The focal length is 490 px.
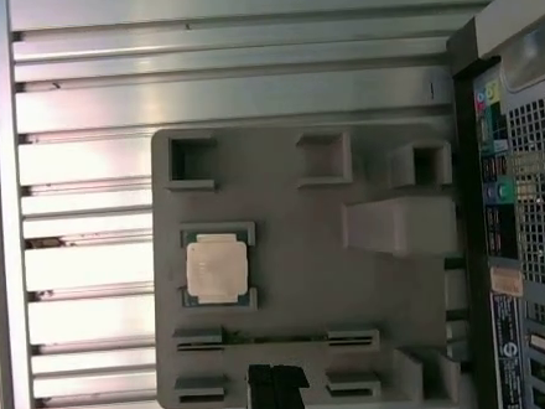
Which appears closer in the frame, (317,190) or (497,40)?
(497,40)

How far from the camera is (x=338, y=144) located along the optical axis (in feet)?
1.13

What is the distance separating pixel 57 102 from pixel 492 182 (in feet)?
1.07

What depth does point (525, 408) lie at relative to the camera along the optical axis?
14.45 inches

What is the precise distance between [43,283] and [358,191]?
24.6cm

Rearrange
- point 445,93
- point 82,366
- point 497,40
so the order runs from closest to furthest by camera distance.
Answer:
point 497,40
point 82,366
point 445,93

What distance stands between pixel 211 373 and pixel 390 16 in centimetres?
30.5

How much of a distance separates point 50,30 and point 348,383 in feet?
1.13

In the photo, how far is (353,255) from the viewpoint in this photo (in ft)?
1.22

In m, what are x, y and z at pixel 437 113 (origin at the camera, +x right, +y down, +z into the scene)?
(0.128, -0.071, 0.387)

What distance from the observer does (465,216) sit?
14.63 inches

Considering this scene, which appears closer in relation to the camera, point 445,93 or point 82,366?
point 82,366

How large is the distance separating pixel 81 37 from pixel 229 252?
0.20 m

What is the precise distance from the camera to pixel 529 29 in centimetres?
28.2

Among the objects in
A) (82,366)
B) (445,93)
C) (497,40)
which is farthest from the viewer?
(445,93)

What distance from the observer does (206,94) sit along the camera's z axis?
372 millimetres

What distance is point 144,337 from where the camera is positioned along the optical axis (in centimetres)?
36.3

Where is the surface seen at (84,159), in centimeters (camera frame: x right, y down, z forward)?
(-14.2, -3.4, 36.4)

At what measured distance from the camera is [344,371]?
1.209ft

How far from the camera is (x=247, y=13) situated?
378 mm

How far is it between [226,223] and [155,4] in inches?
7.04

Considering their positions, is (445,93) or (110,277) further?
(445,93)

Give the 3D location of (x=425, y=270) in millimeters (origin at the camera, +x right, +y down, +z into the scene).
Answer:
(115, 50, 377)
